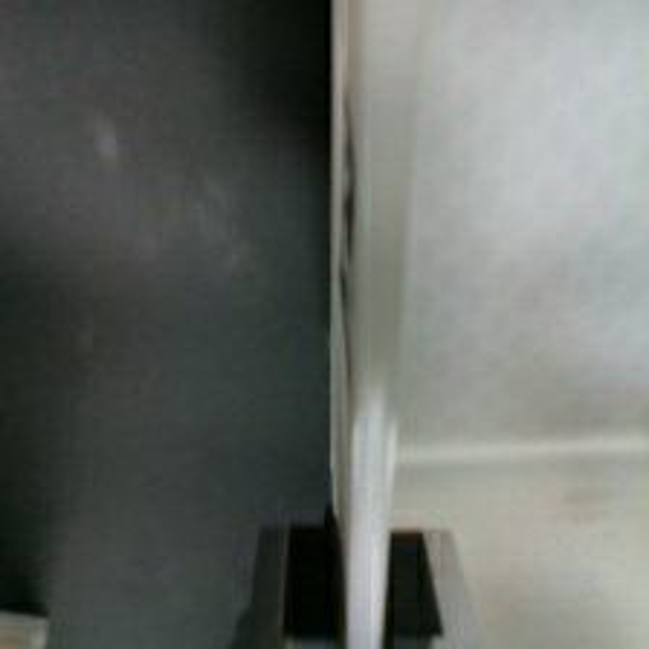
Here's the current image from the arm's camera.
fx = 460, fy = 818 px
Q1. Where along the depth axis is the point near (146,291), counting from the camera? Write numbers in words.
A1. four inches

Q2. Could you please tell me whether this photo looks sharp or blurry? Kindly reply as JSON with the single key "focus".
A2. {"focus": "blurry"}

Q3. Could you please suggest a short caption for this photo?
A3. Gripper at a pale upright edge

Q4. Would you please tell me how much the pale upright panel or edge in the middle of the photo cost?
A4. Sorry, the photo can't show that.

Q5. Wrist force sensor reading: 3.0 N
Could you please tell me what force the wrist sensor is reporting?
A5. 3.0 N

